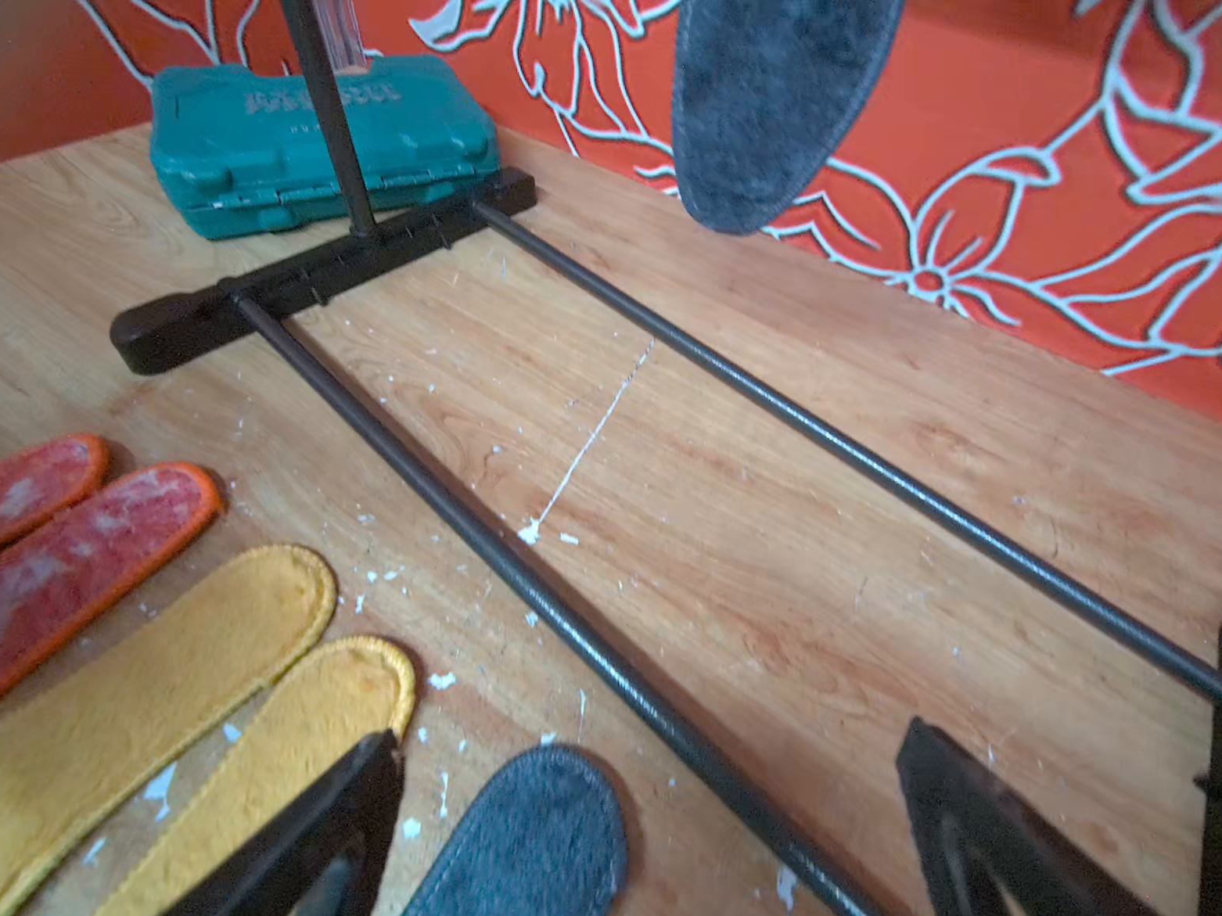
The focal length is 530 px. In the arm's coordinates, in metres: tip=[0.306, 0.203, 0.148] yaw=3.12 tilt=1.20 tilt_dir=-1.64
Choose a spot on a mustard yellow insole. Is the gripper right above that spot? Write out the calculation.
Mustard yellow insole: pixel (107, 728)
Going straight down, the gripper lands at: (613, 861)
Error right in the picture: about -0.196 m
Error up in the picture: about 0.034 m
Picture right, in the arm's axes = (cos(yaw), sin(yaw)) = (cos(3.12), sin(3.12)) = (-1.000, 0.022)
Picture up, in the arm's axes = (-sin(yaw), cos(yaw)) = (-0.022, -1.000)
Move = error right * picture right + error up * picture up = -0.196 * (-1.000, 0.022) + 0.034 * (-0.022, -1.000) = (0.195, -0.038) m
New position = tip + move = (0.306, 0.203) + (0.195, -0.038) = (0.501, 0.165) m
Distance to move = sqrt(0.195^2 + (-0.038)^2) = 0.199 m
Lined up (within 0.02 m)? 0.199 >= 0.02, so no
